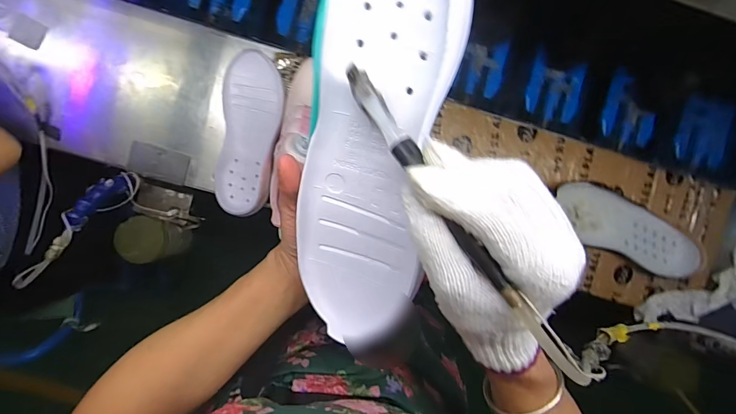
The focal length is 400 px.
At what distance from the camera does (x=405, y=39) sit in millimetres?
251

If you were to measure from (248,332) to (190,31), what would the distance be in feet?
1.505

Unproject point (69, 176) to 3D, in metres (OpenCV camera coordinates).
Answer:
(-0.445, -0.046, 0.596)

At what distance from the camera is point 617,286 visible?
65.1 centimetres

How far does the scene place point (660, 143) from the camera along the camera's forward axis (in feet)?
2.198

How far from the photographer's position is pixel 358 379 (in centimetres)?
36.4

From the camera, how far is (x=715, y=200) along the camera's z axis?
62.9 cm

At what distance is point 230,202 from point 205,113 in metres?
0.140

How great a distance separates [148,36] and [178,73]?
0.209 feet

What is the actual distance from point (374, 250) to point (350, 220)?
3.0 cm

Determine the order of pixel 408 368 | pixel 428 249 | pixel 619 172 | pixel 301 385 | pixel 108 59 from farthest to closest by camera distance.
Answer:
1. pixel 619 172
2. pixel 108 59
3. pixel 408 368
4. pixel 301 385
5. pixel 428 249

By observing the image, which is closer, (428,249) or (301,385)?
(428,249)

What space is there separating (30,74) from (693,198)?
1.015 m

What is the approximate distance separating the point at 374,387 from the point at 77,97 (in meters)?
0.579

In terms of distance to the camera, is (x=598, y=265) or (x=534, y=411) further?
(x=598, y=265)

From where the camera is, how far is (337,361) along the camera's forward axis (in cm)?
37.7

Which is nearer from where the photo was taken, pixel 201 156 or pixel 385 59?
pixel 385 59

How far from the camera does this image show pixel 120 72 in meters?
0.575

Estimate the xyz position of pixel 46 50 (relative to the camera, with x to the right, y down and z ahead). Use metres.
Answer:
(-0.457, -0.223, 0.567)

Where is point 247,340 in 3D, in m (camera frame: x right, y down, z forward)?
(-0.106, 0.117, 0.351)

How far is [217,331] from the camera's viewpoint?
0.341m

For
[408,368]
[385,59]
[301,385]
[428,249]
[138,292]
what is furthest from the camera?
[138,292]

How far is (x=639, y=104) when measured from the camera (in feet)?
2.164
